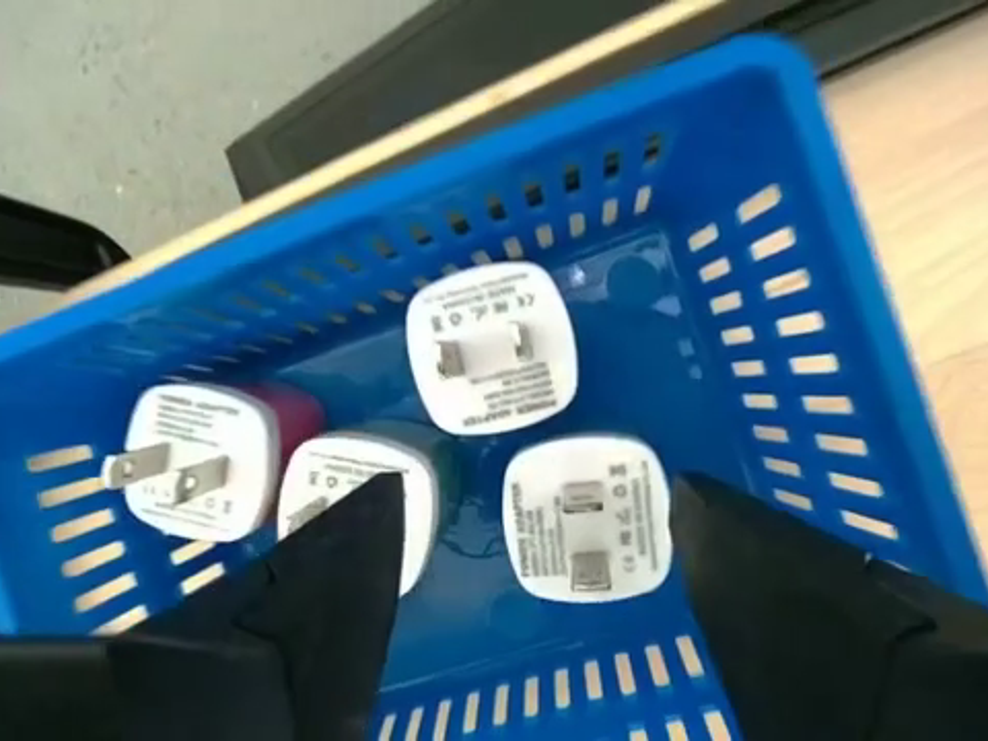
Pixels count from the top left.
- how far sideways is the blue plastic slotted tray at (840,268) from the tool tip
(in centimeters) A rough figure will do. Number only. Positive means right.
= 4
